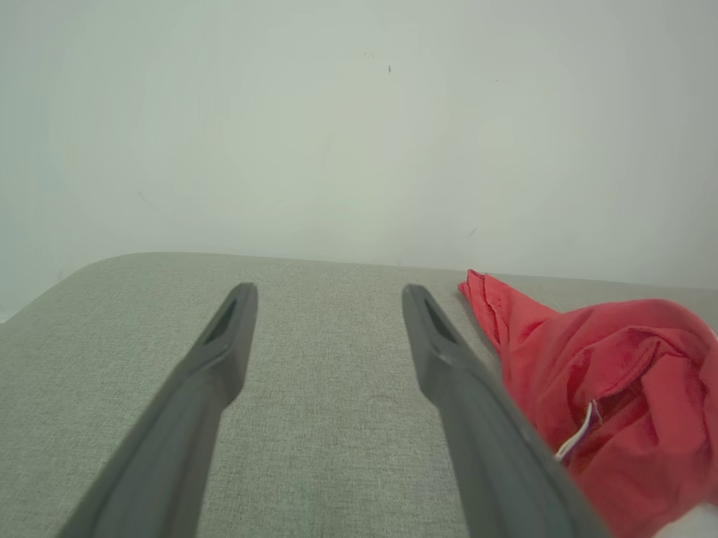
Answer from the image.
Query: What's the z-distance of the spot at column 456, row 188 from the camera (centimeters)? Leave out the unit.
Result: 61.6
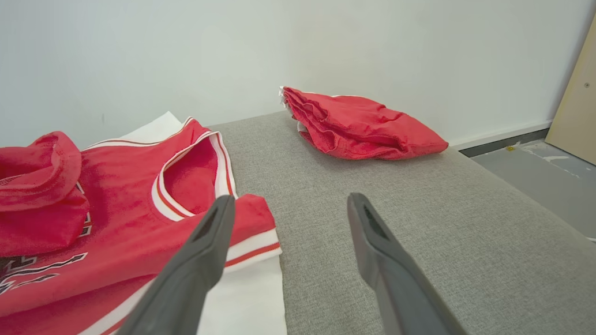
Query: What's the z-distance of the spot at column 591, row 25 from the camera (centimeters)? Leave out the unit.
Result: 75.4
